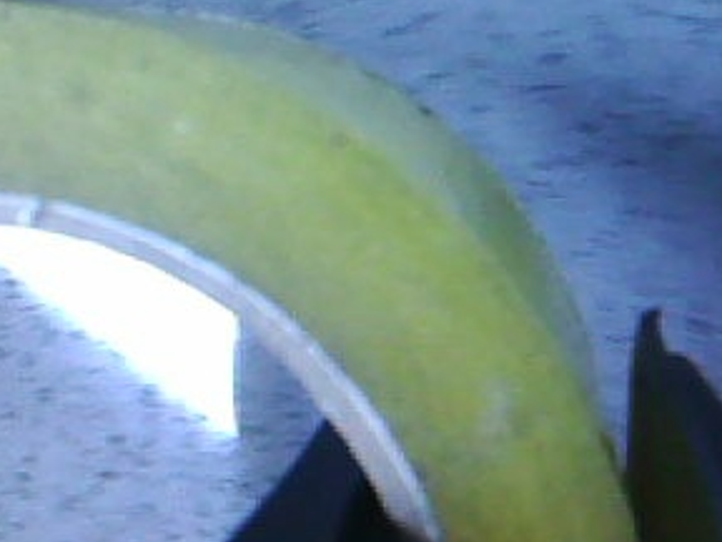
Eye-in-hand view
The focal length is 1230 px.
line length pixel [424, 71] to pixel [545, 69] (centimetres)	2.5
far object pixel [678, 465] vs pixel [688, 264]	pixel [688, 264]
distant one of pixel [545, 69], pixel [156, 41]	pixel [545, 69]
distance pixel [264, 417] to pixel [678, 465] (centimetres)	17.2
